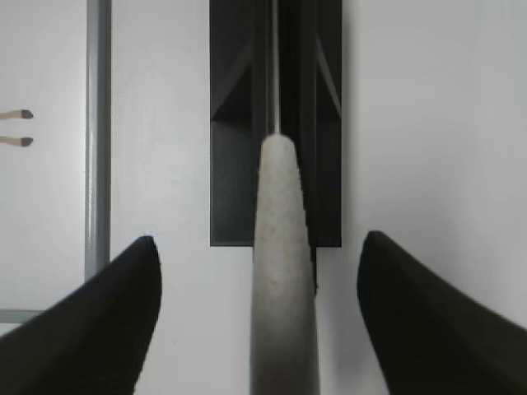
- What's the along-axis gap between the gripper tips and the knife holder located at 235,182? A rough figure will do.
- 12 centimeters.
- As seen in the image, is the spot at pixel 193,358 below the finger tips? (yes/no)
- Yes.
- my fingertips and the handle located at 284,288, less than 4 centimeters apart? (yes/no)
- Yes.
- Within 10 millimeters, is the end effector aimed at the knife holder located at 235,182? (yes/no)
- No.
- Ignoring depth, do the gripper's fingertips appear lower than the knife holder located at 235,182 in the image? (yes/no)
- Yes.
